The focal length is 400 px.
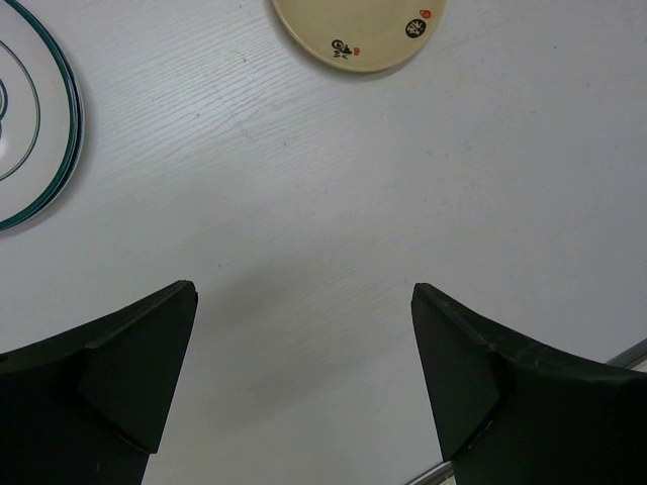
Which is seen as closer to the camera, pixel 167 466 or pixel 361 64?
pixel 361 64

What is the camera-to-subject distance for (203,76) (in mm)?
312

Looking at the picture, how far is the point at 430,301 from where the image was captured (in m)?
0.124

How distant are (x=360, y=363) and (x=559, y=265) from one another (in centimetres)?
23.4

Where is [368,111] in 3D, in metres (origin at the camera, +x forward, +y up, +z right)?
(0.345, 0.117, 0.046)

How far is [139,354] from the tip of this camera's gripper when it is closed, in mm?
62

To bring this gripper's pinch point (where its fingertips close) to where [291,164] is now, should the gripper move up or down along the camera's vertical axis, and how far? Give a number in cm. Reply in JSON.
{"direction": "up", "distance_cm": 8.7}

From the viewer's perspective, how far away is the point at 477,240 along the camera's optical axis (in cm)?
38.7

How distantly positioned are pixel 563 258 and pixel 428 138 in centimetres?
19.9

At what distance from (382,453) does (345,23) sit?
1.334 feet

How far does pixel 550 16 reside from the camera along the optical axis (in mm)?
367

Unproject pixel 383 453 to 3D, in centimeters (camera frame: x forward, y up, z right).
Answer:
(40.3, -21.2, 6.9)

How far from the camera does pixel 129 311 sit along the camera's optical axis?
0.356 ft

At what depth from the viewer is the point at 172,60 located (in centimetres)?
30.6

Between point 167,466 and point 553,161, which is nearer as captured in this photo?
point 167,466

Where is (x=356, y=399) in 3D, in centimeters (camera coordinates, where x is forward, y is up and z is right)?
(38.6, -15.0, 3.9)

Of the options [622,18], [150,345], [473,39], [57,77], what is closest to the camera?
[150,345]

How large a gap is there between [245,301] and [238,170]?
0.371 feet

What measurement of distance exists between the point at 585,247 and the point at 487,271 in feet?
0.389

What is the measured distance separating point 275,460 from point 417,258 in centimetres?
23.6

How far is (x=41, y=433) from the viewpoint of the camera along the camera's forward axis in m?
0.069

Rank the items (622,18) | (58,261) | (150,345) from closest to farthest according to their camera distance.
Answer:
(150,345)
(58,261)
(622,18)

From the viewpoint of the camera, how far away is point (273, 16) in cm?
31.7

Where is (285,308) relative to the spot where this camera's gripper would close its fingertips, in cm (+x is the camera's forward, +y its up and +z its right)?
(20.7, -3.9, -2.2)

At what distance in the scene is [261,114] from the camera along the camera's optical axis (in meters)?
0.326

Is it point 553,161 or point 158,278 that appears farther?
point 553,161

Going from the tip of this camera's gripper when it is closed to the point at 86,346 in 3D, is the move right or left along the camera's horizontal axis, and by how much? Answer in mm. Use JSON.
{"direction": "left", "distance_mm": 44}
